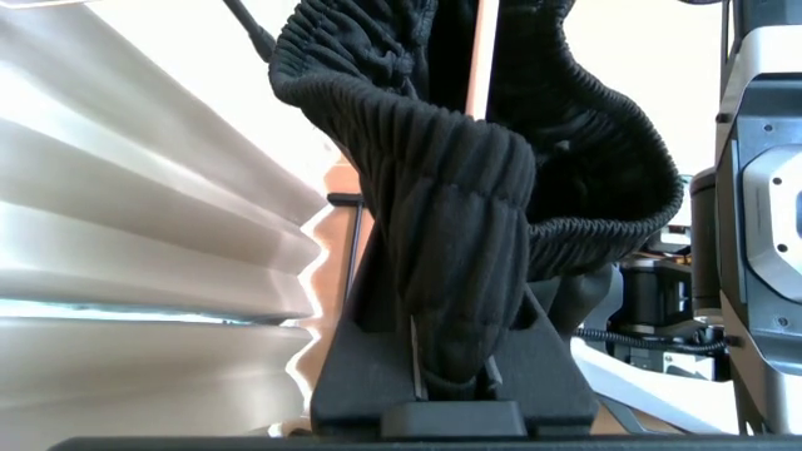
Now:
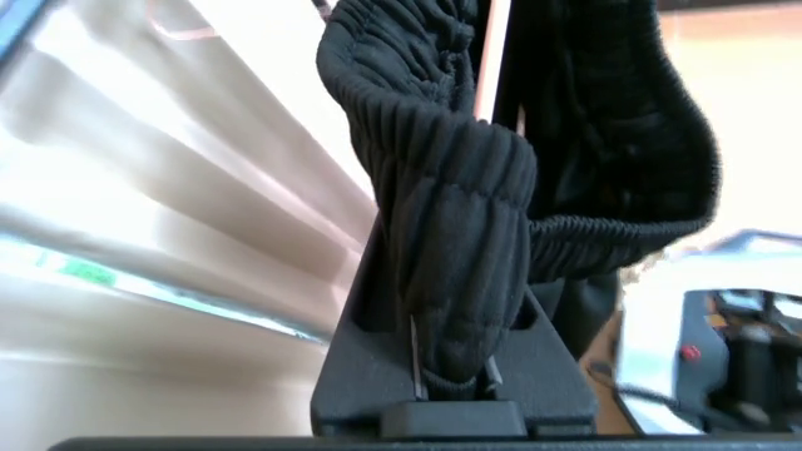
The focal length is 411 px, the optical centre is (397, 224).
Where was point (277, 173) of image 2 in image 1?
[178, 155]
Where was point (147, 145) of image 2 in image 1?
[1, 144]
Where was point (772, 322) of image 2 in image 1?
[655, 250]
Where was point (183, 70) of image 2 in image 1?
[34, 44]
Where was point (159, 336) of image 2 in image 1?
[63, 357]
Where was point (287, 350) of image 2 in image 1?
[222, 340]
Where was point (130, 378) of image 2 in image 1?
[34, 411]
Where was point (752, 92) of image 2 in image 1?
[637, 41]
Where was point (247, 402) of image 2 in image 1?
[181, 402]
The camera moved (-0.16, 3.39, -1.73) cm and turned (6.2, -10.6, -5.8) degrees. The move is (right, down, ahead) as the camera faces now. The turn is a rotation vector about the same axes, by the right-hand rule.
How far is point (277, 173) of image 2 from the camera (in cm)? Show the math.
Same point in image 1: (178, 155)
Lens distortion: small
With the camera's turn undone = (178, 155) rotated by (-6.2, 10.6, 5.8) degrees = (275, 187)
Parallax in y = 187 - 173 = 14 px
Pixels from centre = 187 - 224 = -37 px
Depth = (focal length * move down - pixels from centre * move ahead) / parallax = (411 * 3.39 - (-37) * (-1.73)) / 14 = (1393.29 - 64.01) / 14 = 1329.28 / 14 = 94.9 cm
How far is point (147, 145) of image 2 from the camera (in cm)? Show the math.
Same point in image 1: (1, 144)
Lens distortion: small
With the camera's turn undone = (1, 144) rotated by (-6.2, 10.6, 5.8) degrees = (138, 167)
Parallax in y = 167 - 145 = 22 px
Pixels from centre = 167 - 224 = -57 px
Depth = (focal length * move down - pixels from centre * move ahead) / parallax = (411 * 3.39 - (-57) * (-1.73)) / 22 = (1393.29 - 98.61) / 22 = 1294.68 / 22 = 58.8 cm
